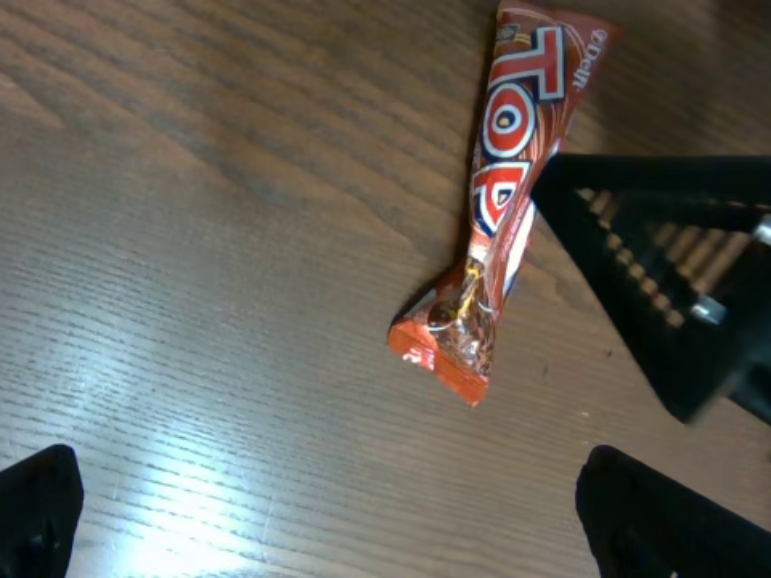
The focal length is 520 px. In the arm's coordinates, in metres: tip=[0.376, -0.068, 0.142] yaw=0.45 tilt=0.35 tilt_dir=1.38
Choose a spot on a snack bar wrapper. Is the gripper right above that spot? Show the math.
Snack bar wrapper: pixel (551, 40)
Spot straight below the gripper: (256, 306)
Error right in the picture: about 0.120 m
Error up in the picture: about 0.114 m
Picture right, in the arm's axes = (cos(yaw), sin(yaw)) = (cos(0.45), sin(0.45)) = (0.900, 0.435)
Picture up, in the arm's axes = (-sin(yaw), cos(yaw)) = (-0.435, 0.900)
Move = error right * picture right + error up * picture up = 0.120 * (0.900, 0.435) + 0.114 * (-0.435, 0.900) = (0.058, 0.155) m
New position = tip + move = (0.376, -0.068) + (0.058, 0.155) = (0.434, 0.087) m
Distance to move = sqrt(0.058^2 + 0.155^2) = 0.165 m
Lined up (within 0.02 m)? 0.165 >= 0.02, so no
